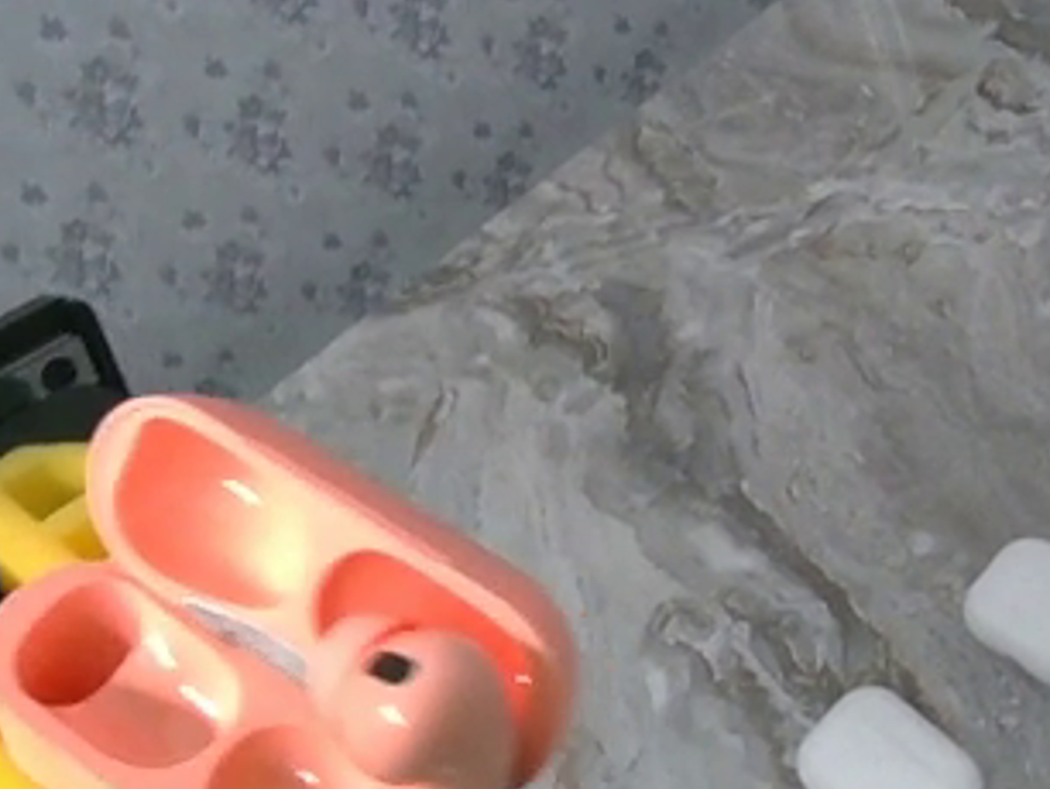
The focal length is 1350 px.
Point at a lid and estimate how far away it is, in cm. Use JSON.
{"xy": [214, 505], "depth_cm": 14.1}
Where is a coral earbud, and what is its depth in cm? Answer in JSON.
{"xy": [413, 701], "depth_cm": 11.5}
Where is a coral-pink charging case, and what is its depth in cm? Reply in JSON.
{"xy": [121, 701], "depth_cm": 13.9}
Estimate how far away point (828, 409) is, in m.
0.580
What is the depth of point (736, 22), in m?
0.904
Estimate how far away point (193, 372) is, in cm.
78.3
